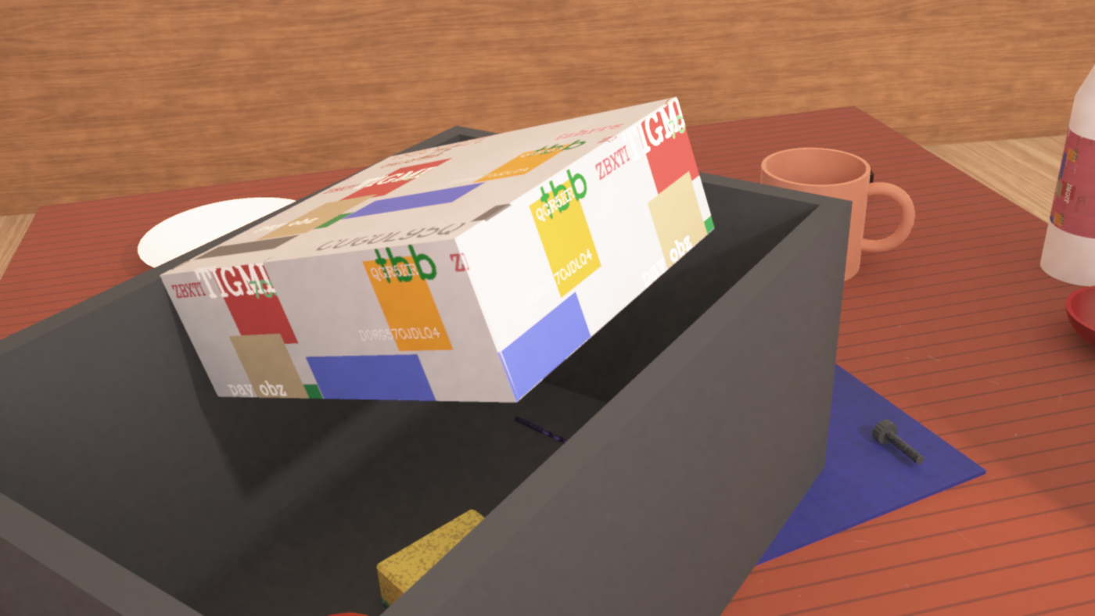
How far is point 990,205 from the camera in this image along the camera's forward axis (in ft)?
3.032

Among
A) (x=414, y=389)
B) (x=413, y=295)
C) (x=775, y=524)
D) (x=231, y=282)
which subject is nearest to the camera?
(x=413, y=295)

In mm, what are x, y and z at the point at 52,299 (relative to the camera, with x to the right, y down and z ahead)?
(-410, -7, 848)

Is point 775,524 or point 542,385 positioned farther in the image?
point 542,385

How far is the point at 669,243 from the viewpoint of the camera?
1.504ft

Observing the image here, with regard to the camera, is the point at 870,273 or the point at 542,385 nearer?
the point at 542,385

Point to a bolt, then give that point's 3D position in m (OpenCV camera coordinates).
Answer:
(889, 435), at (0.205, 0.076, 0.614)

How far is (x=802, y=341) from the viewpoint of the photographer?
0.509 meters

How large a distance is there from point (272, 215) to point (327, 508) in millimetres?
172

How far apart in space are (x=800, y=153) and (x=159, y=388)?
54.8 cm

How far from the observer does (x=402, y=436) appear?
25.42 inches

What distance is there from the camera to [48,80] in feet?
9.290

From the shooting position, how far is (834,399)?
0.665m

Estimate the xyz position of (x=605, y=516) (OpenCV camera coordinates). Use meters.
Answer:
(0.021, 0.075, 0.366)

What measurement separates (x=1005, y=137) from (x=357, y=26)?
1987 mm

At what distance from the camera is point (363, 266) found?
1.285 feet

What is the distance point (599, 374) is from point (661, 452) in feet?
0.875

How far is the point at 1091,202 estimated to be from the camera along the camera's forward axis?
2.485 feet
